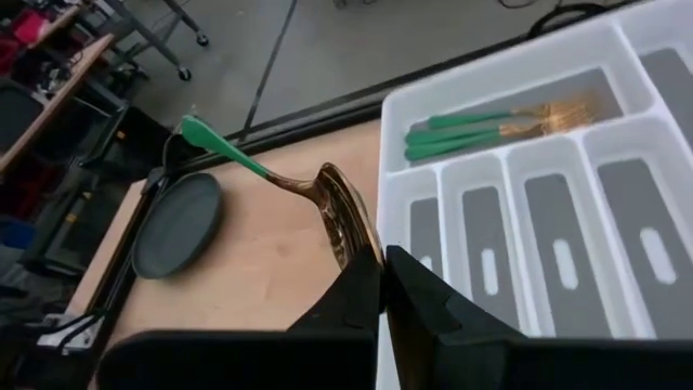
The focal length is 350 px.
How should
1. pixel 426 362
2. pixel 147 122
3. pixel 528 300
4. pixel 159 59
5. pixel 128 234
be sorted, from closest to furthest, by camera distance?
1. pixel 426 362
2. pixel 528 300
3. pixel 128 234
4. pixel 147 122
5. pixel 159 59

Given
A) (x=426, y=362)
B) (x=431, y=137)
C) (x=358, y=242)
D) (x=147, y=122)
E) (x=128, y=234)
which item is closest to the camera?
(x=426, y=362)

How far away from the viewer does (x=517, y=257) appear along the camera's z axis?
287 millimetres

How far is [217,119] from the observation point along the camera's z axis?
2.875m

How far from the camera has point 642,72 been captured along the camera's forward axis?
0.298 metres

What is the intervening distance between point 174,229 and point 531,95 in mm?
573

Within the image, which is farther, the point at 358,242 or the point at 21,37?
the point at 21,37

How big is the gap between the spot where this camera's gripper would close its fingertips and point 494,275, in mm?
240

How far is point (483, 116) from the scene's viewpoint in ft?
1.312

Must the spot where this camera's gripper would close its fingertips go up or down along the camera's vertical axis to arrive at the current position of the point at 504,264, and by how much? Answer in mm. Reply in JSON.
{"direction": "down", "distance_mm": 42}

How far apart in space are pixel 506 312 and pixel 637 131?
0.596 feet

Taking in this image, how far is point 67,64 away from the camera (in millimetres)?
2596

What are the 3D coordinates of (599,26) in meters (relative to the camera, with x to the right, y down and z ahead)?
(0.245, -0.166, 0.338)

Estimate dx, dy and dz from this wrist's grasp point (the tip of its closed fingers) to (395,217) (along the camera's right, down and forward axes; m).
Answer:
(0.040, 0.003, 0.259)

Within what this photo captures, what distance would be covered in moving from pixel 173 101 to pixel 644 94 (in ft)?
13.035

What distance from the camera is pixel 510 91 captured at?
0.400 m

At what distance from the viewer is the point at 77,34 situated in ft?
10.219

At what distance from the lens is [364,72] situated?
213.4cm

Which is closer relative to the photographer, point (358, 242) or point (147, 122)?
point (358, 242)

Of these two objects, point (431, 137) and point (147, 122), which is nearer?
point (431, 137)

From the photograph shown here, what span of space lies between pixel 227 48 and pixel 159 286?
11.723 feet

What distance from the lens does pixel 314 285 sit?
41.0 centimetres

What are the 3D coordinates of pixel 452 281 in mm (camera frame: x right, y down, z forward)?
(97, 78, 325)

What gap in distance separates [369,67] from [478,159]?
1.942m

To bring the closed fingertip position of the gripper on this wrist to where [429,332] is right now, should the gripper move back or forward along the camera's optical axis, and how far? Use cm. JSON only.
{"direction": "back", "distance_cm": 4.7}

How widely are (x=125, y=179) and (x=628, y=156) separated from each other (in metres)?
2.739

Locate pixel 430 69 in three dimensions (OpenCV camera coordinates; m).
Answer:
(0.431, -0.664, 1.830)
